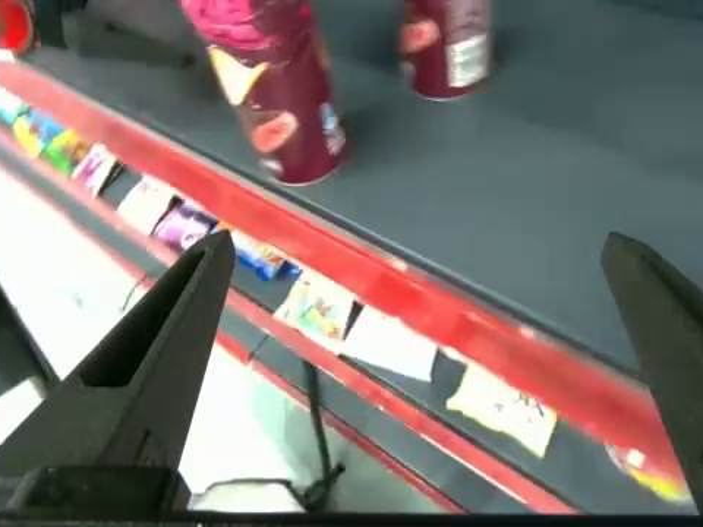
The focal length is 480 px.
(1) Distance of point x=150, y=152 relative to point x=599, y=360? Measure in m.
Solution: 0.364 m.
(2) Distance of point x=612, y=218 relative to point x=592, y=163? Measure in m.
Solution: 0.045 m.
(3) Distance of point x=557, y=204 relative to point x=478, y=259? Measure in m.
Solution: 0.061 m.
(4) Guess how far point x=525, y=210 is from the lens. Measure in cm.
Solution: 27.9 cm.
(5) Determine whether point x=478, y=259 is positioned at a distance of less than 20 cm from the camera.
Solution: No.
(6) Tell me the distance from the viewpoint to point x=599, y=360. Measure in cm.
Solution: 22.4 cm.
